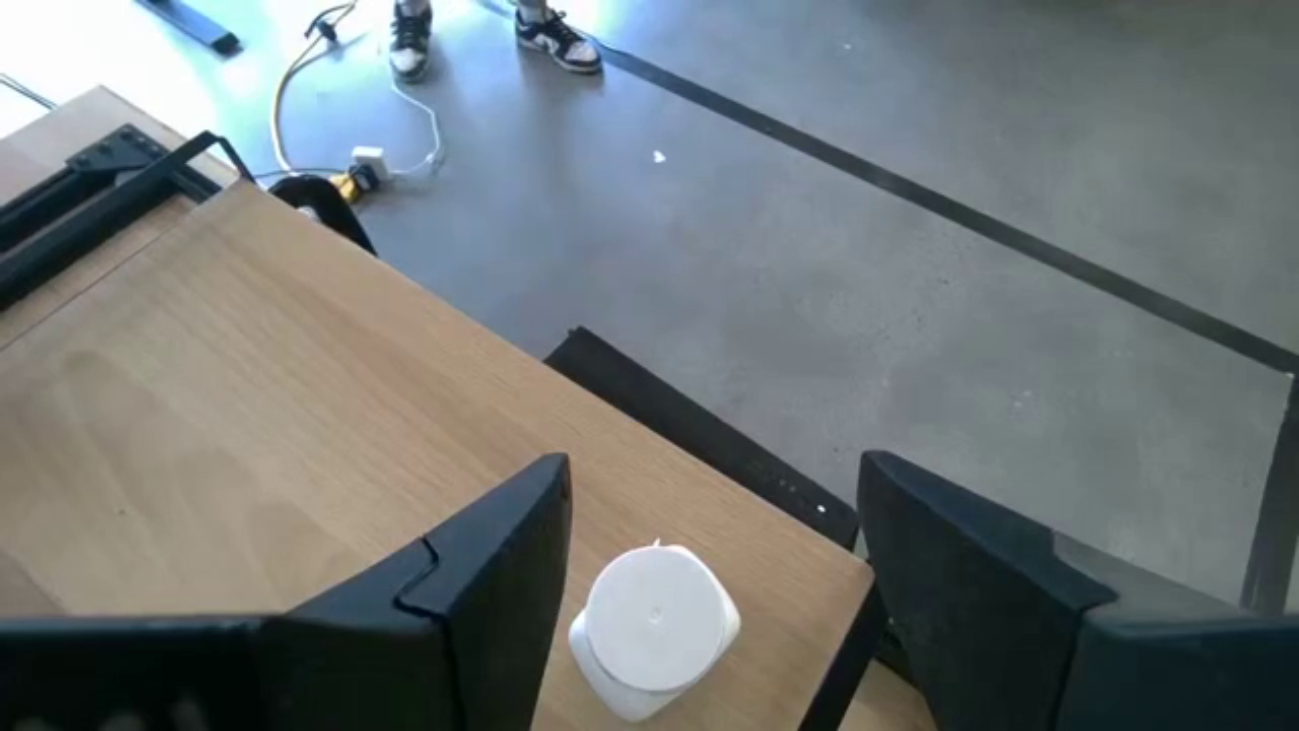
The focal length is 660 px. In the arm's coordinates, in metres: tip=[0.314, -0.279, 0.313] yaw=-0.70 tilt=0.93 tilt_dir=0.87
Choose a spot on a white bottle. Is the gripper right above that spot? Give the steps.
White bottle: pixel (656, 626)
Spot straight below the gripper: (703, 603)
Gap right in the picture ≈ -0.013 m
Gap up in the picture ≈ -0.006 m
Picture right, in the arm's axes = (cos(yaw), sin(yaw)) = (cos(-0.70), sin(-0.70)) = (0.765, -0.644)
Picture up, in the arm's axes = (-sin(yaw), cos(yaw)) = (0.644, 0.765)
Move = gap right · picture right + gap up · picture up = -0.013 · (0.765, -0.644) + (-0.006) · (0.644, 0.765) = (-0.014, 0.004) m
New position = tip + move = (0.314, -0.279) + (-0.014, 0.004) = (0.300, -0.275) m
Distance to move = √((-0.014)² + 0.004²) = 0.015 m
Lined up (within 0.02 m)? 0.015 < 0.02, so yes
